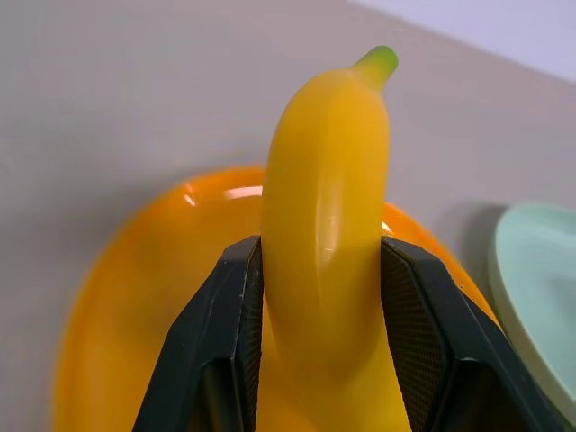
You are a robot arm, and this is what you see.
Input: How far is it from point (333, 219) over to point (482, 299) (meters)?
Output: 0.167 m
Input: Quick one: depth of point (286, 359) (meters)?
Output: 0.094 m
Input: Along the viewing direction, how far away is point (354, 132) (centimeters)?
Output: 9.6 cm
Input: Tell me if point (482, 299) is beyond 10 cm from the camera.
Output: Yes
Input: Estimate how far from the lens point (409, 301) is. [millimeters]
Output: 74 mm
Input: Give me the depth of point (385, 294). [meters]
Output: 0.092 m
